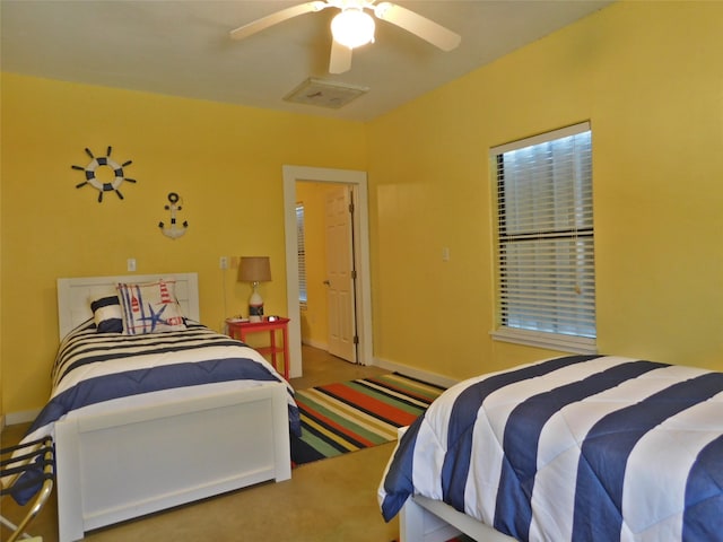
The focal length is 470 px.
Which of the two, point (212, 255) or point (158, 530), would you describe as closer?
point (158, 530)

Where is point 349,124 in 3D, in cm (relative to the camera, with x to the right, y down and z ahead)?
(-13, -160, 516)

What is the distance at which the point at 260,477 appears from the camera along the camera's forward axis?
8.34 ft

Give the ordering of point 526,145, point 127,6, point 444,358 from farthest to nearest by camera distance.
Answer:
point 444,358, point 526,145, point 127,6

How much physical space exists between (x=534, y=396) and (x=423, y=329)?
2848mm

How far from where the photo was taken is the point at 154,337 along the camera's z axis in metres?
3.21

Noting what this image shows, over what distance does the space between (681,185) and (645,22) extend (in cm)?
97

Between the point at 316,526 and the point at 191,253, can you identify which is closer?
the point at 316,526

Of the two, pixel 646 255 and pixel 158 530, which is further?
pixel 646 255

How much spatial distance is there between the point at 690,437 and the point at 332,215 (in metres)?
4.73

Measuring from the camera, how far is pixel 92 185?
3.88 meters

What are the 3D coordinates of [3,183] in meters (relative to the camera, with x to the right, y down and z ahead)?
(-2.70, -0.66, 3.57)

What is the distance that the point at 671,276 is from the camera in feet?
8.67

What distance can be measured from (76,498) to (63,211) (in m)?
2.50

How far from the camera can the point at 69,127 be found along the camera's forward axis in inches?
149

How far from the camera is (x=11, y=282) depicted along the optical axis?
359cm

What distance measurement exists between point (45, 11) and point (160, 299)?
77.1 inches

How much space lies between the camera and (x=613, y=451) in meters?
1.28

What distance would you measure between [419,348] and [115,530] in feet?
9.65

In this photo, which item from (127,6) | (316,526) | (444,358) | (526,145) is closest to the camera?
(316,526)

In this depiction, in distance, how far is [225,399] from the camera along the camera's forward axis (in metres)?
2.44

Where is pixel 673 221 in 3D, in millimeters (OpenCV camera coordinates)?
(1731, -272, 2615)

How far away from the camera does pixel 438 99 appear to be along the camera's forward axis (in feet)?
13.8
